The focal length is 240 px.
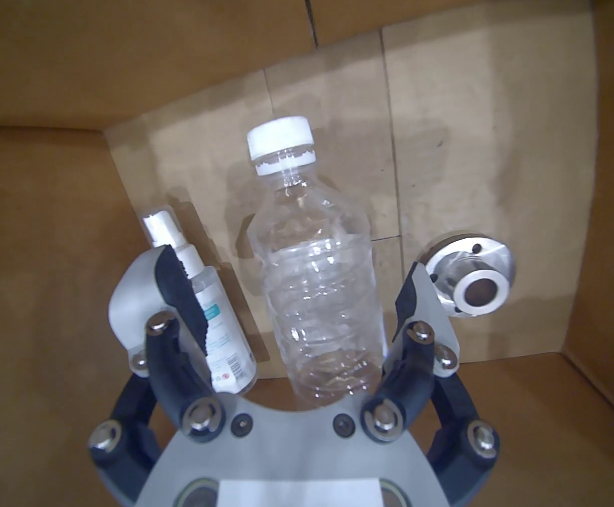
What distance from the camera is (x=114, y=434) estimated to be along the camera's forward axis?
0.197 ft

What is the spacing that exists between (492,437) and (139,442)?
10.0cm

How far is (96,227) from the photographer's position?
0.179m

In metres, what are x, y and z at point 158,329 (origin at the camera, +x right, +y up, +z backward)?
(-0.049, -0.026, -0.076)

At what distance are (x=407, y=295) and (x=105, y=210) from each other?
9.20 inches

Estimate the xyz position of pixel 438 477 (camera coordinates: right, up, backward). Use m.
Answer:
(0.035, -0.059, -0.059)

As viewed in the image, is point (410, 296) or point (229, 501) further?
point (410, 296)

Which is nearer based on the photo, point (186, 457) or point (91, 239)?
point (186, 457)

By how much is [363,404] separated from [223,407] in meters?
0.036

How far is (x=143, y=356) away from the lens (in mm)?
77

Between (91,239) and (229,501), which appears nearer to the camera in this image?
(229,501)

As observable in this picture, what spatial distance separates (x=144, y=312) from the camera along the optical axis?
8.3cm

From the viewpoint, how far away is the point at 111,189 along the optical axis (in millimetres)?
193

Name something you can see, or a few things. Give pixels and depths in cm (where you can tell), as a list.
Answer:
- white cap (281, 138)
- silver metal flange (467, 277)
- small white-nozzled spray bottle (219, 330): 20.0 cm

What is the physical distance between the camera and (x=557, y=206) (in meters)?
0.169

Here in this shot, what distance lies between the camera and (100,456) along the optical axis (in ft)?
0.182

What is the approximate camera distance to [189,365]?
0.236 feet
